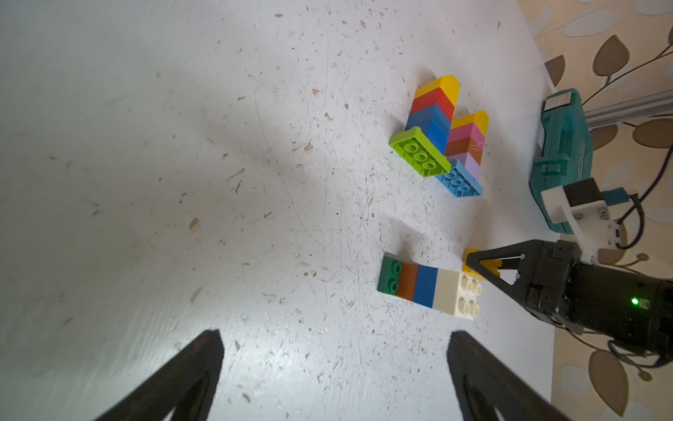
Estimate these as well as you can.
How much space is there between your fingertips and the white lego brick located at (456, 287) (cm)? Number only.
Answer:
12.7
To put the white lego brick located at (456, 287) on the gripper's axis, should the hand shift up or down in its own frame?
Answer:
down
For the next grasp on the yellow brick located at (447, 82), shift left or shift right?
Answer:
right
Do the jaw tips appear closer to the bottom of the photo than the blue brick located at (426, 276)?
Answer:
yes
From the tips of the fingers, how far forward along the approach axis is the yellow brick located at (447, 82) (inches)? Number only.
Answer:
8.3
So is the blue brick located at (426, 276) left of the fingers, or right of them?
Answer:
right
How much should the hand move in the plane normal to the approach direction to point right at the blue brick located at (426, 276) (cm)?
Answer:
right: 7.9, then down: 5.1
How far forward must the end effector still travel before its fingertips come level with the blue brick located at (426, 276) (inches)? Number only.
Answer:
3.7
